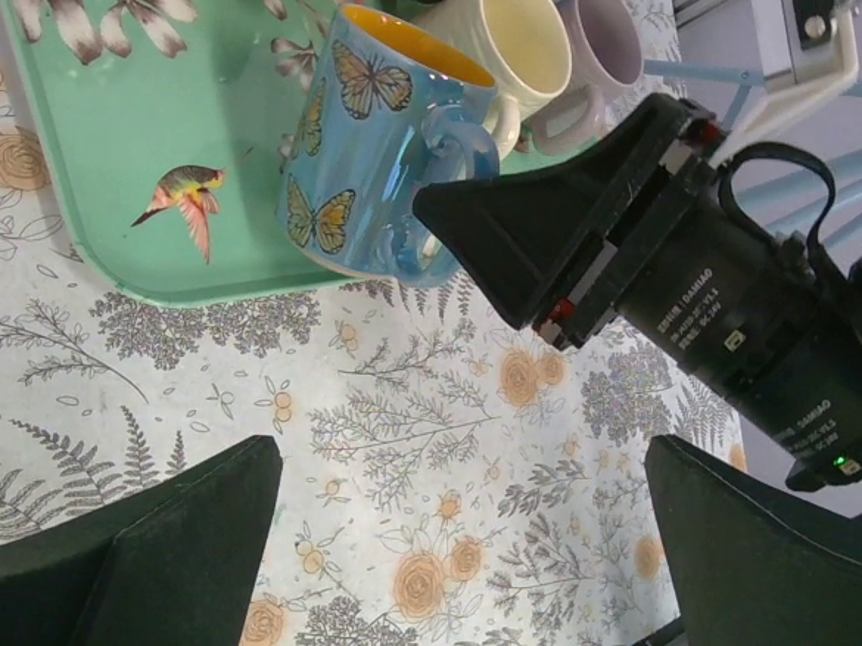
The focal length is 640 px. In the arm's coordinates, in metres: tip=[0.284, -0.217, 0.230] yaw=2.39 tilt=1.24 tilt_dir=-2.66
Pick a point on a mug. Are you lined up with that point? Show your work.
Mug: at (392, 136)
Going straight down, the gripper lands at: (157, 475)
Error right in the picture ≈ 0.047 m
Error up in the picture ≈ 0.148 m
Picture right, in the arm's axes = (cos(yaw), sin(yaw)) = (cos(2.39), sin(2.39)) = (-0.731, 0.683)
Picture up, in the arm's axes = (-sin(yaw), cos(yaw)) = (-0.683, -0.731)
Move = error right × picture right + error up × picture up = 0.047 × (-0.731, 0.683) + 0.148 × (-0.683, -0.731) = (-0.135, -0.076) m
Target = tip + move = (0.284, -0.217) + (-0.135, -0.076) = (0.149, -0.293) m
Distance to move = √((-0.135)² + (-0.076)²) = 0.155 m
Lined up (within 0.02 m)? 0.155 ≥ 0.02, so no
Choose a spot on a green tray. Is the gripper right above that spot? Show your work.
Green tray: at (140, 114)
Going straight down, the gripper lands at: (157, 475)
Error right in the picture ≈ -0.029 m
Error up in the picture ≈ 0.179 m
Picture right, in the arm's axes = (cos(yaw), sin(yaw)) = (cos(2.39), sin(2.39)) = (-0.731, 0.683)
Picture up, in the arm's axes = (-sin(yaw), cos(yaw)) = (-0.683, -0.731)
Move = error right × picture right + error up × picture up = -0.029 × (-0.731, 0.683) + 0.179 × (-0.683, -0.731) = (-0.101, -0.151) m
Target = tip + move = (0.284, -0.217) + (-0.101, -0.151) = (0.183, -0.368) m
Distance to move = √((-0.101)² + (-0.151)²) = 0.182 m
Lined up (within 0.02 m)? 0.182 ≥ 0.02, so no
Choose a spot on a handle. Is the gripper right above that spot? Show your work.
Handle: at (553, 143)
Going straight down, the gripper lands at: (157, 475)
Error right in the picture ≈ 0.259 m
Error up in the picture ≈ 0.271 m
Picture right, in the arm's axes = (cos(yaw), sin(yaw)) = (cos(2.39), sin(2.39)) = (-0.731, 0.683)
Picture up, in the arm's axes = (-sin(yaw), cos(yaw)) = (-0.683, -0.731)
Move = error right × picture right + error up × picture up = 0.259 × (-0.731, 0.683) + 0.271 × (-0.683, -0.731) = (-0.374, -0.021) m
Target = tip + move = (0.284, -0.217) + (-0.374, -0.021) = (-0.090, -0.238) m
Distance to move = √((-0.374)² + (-0.021)²) = 0.375 m
Lined up (within 0.02 m)? 0.375 ≥ 0.02, so no
